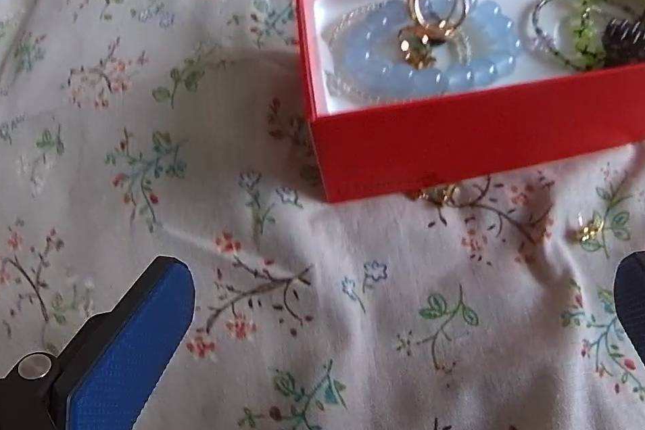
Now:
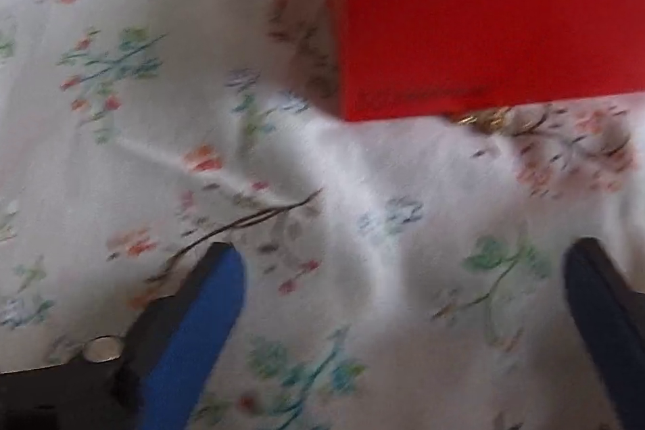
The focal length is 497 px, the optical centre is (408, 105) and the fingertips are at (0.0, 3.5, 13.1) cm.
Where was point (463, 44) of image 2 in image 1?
[410, 152]
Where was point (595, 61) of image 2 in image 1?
[531, 141]
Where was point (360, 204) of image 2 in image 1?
[342, 271]
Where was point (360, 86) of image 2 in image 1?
[337, 184]
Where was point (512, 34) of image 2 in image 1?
[449, 140]
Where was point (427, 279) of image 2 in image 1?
[391, 323]
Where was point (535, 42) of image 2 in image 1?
[469, 143]
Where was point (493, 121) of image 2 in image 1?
[444, 196]
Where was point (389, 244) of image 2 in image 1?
[365, 298]
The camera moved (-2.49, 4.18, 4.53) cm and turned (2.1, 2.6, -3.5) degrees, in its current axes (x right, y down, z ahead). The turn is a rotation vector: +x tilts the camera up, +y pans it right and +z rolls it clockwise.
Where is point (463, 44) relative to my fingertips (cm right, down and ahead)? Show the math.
In image 1: (410, 152)
Lens distortion: small
With the camera's turn undone = (410, 152) rotated by (-2.1, -2.6, 3.5) degrees = (384, 170)
Disparity in y = 170 - 44 = 126 px
Pixels from centre = 170 - 105 = 65 px
Depth = (focal length × move down - pixels from centre × move ahead) / disparity = (497 × 4.18 - 65 × 4.53) / 126 = (2077.46 - 294.45) / 126 = 1783.01 / 126 = 14.2 cm
Right of the camera = (x - centre x) × depth / focal length = (463 - 408) × 14.2 / 497 = 1.6 cm
Down from the camera = (y - centre y) × depth / focal length = (44 - 105) × 14.2 / 497 = -1.7 cm
Offset = (right, down, depth) - fingertips = (1.6, -1.7, 14.2) - (0.0, 3.5, 13.1) = (1.6, -5.2, 1.1) cm
Is that point where the fingertips would close? no
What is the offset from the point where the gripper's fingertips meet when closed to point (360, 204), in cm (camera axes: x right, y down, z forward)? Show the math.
In image 1: (342, 271)
Lens distortion: too large to triangulate
Depth by eye ≈ 13.5 cm
Right of the camera = (x - centre x) × depth / focal length = (360 - 408) × 13.5 / 497 = -1.3 cm
Down from the camera = (y - centre y) × depth / focal length = (204 - 105) × 13.5 / 497 = 2.7 cm
Offset = (right, down, depth) - fingertips = (-1.3, 2.7, 13.5) - (0.0, 3.5, 13.1) = (-1.3, -0.8, 0.4) cm
Is that point where the fingertips would close? maybe
